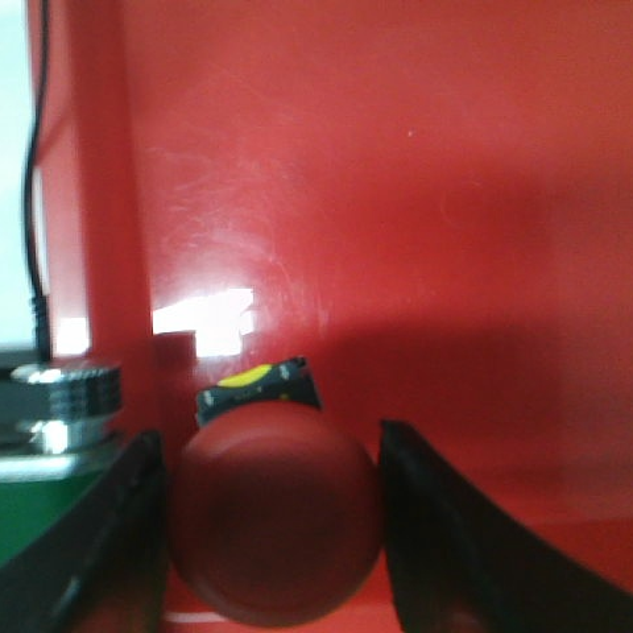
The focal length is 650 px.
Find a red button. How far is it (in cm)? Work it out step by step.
Location: (276, 520)
Endpoints: (169, 514), (383, 514)
Size in pixels = 383 - 169 = 214 px
Actual size ≈ 3.4 cm
Depth = focal length · actual size / size in pixels = 650 · 3.4 / 214 = 10.3 cm
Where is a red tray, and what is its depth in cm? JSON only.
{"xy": [443, 198], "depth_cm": 22.6}
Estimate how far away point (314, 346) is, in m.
0.229
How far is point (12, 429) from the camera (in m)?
0.167
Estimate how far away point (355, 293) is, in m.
0.228
